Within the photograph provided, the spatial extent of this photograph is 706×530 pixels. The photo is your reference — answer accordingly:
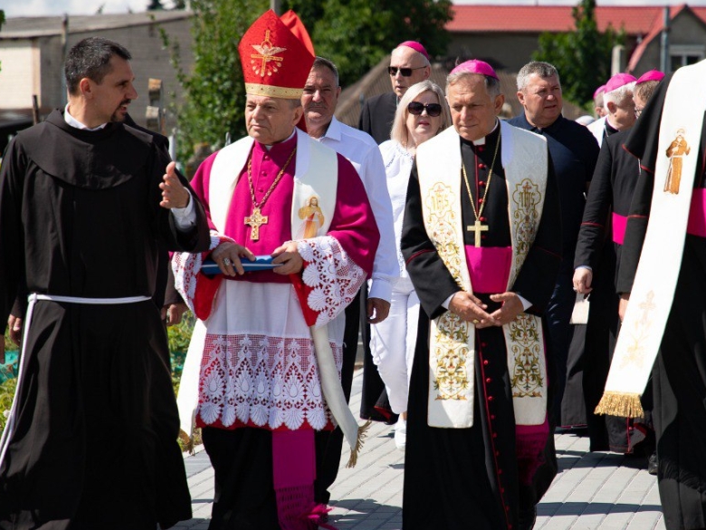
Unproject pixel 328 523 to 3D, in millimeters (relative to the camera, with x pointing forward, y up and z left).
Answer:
(11007, -1138, 110)

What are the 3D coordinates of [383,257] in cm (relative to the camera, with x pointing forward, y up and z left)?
(1163, 3, -14)

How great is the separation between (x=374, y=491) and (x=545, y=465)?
2457 millimetres

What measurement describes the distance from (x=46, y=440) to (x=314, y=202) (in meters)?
1.82

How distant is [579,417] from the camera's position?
613 inches

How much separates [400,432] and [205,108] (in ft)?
124

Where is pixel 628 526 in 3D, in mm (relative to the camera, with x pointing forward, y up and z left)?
(11619, -1222, -1287)

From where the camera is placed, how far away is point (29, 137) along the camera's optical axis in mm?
9826

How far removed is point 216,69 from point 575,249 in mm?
37460

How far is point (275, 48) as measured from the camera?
1072cm

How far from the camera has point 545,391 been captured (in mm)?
10849

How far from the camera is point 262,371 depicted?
10513 millimetres

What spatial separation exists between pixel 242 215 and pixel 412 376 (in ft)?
3.49

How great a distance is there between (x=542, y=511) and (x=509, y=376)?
1.78 meters

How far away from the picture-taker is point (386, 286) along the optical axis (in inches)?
456

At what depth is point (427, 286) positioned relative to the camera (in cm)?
1077

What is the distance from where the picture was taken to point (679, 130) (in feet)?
32.8

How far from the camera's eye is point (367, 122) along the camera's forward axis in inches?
652

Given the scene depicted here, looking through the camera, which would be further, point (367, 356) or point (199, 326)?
point (367, 356)

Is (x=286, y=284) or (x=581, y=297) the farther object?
(x=581, y=297)
